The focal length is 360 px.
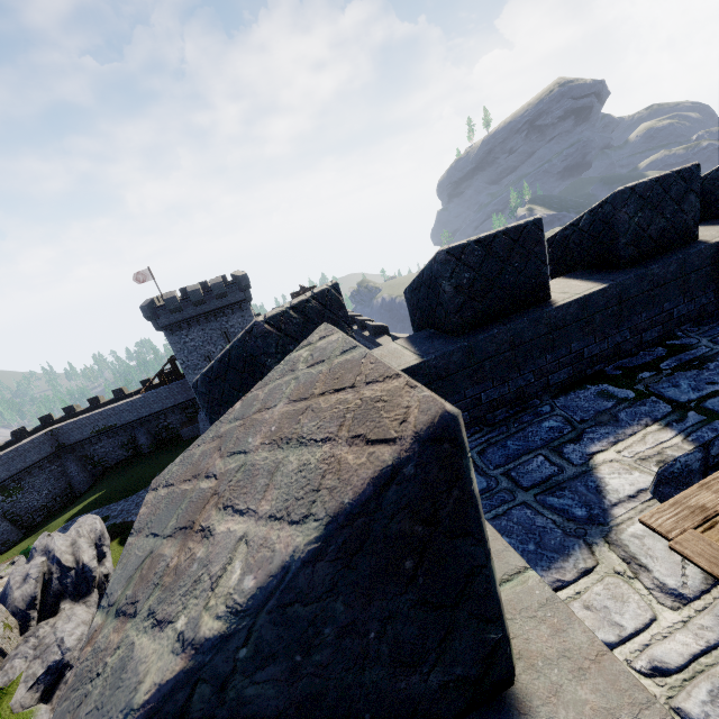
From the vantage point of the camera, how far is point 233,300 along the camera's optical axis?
4147 cm

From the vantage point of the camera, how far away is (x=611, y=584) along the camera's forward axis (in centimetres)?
223

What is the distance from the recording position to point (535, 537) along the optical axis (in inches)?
105

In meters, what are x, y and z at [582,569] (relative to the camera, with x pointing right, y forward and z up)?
(1.47, 2.37, -1.38)

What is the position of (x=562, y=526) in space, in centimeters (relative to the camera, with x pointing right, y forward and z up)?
(152, 269, -125)

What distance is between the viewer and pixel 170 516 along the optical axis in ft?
4.61

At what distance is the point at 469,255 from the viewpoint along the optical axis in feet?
12.7

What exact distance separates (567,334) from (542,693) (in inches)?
153

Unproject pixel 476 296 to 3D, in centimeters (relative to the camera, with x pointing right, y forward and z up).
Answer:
(131, 402, 71)

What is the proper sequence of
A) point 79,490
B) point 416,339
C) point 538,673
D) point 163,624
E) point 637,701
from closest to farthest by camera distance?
1. point 163,624
2. point 637,701
3. point 538,673
4. point 416,339
5. point 79,490

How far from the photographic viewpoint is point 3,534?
123 feet

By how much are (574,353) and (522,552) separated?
267 cm

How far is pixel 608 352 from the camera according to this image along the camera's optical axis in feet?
14.7

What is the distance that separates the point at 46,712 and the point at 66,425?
36.2m

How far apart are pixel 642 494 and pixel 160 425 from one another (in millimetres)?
52202

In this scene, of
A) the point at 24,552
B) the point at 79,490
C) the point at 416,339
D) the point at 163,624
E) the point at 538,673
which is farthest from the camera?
the point at 79,490

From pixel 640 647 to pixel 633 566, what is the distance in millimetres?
498

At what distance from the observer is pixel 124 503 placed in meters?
34.3

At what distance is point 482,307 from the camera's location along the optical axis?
4.07 metres

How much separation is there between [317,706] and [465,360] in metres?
3.35

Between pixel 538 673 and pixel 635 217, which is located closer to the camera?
pixel 538 673

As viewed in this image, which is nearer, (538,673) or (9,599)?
(538,673)
